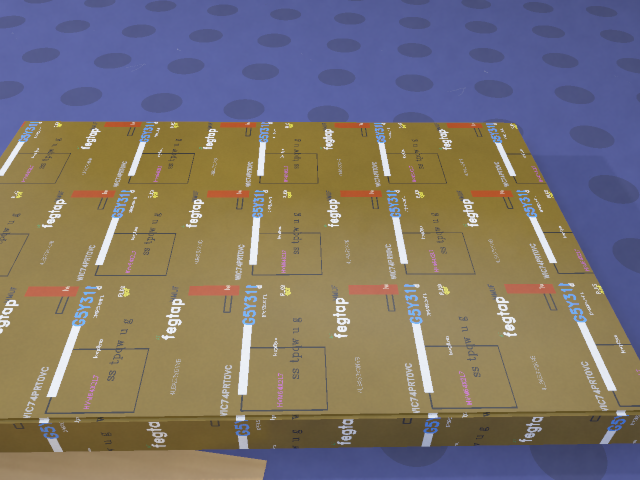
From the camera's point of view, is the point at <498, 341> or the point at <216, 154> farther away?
The point at <216, 154>.

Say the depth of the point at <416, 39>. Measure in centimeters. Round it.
Around 41 centimetres.

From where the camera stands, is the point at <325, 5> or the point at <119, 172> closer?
The point at <119, 172>.

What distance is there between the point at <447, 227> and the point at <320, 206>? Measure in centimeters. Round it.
Around 5 centimetres.

